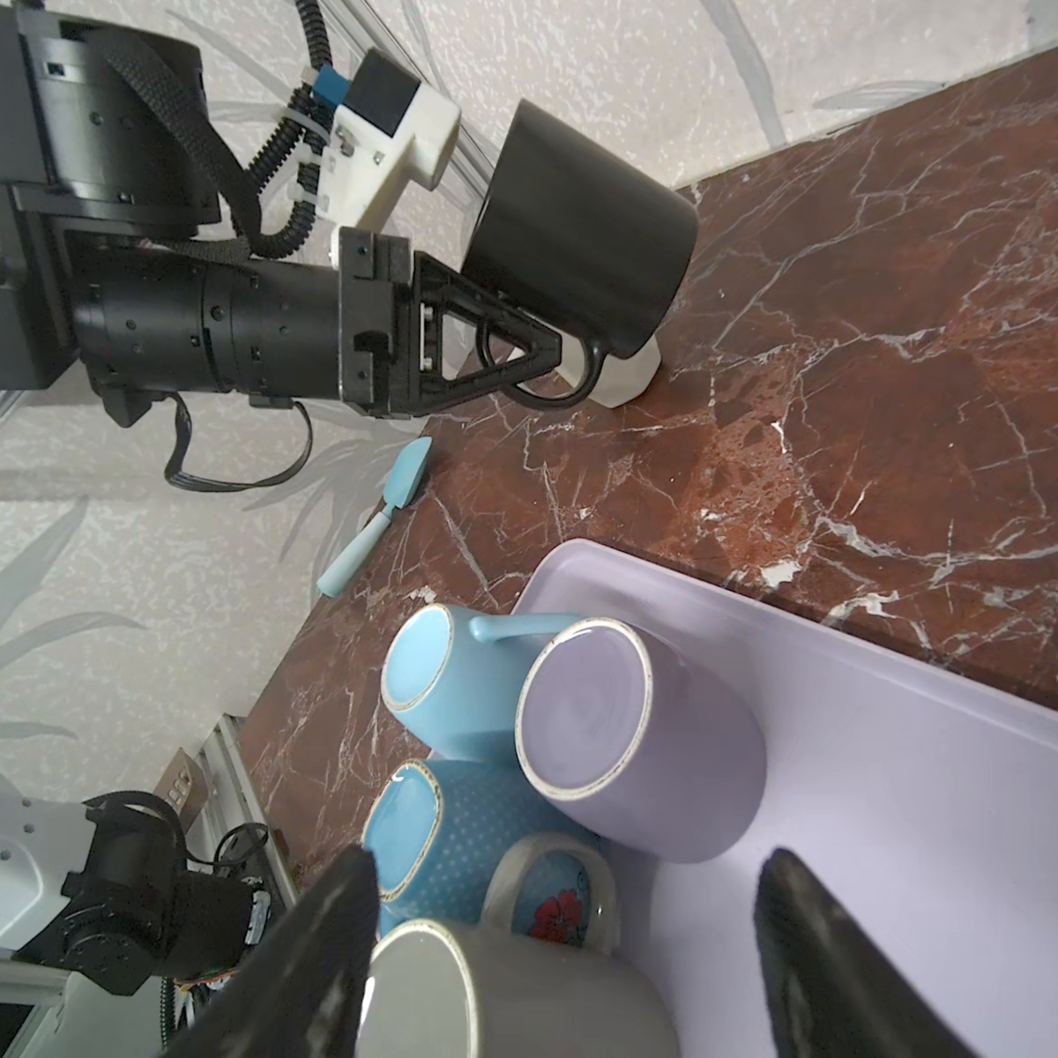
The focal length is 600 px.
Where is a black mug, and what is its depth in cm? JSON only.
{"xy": [575, 237], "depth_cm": 26.5}
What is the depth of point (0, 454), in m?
0.580
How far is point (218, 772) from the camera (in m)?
0.655
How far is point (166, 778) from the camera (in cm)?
67.8
